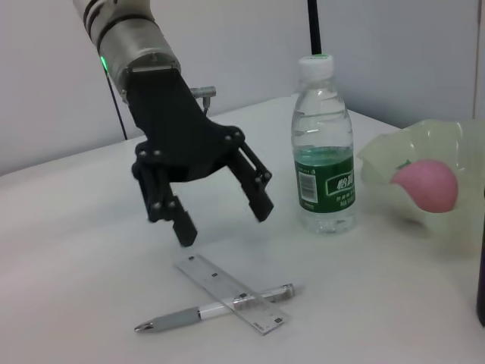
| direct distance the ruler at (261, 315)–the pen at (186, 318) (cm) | 6 |
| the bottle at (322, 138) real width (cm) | 6 |
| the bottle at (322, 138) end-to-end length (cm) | 18 |
